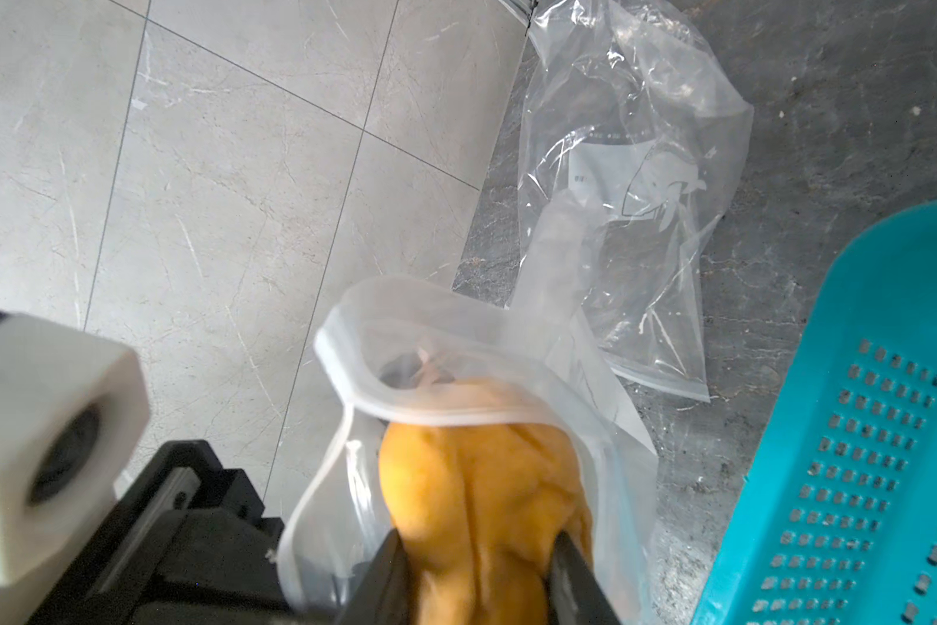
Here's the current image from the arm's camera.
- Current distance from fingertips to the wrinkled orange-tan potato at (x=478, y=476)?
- 0.026m
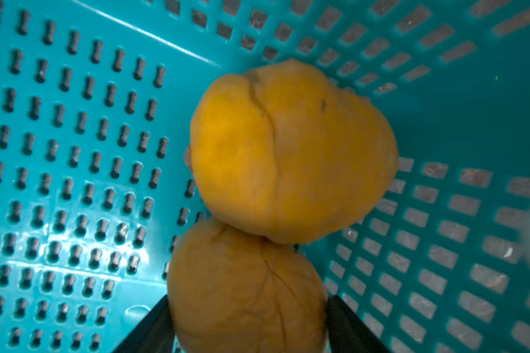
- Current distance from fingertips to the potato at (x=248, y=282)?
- 0.024m
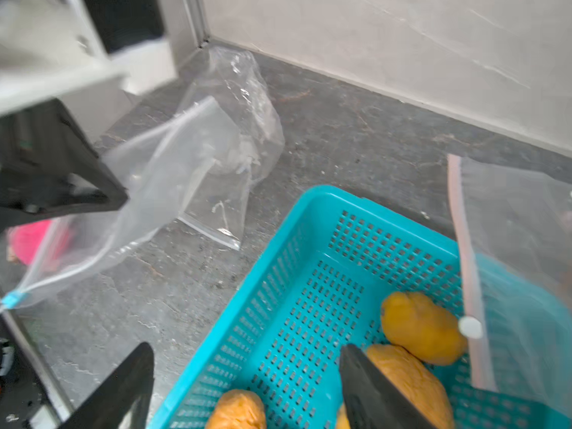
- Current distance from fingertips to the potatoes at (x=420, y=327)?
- 0.256m
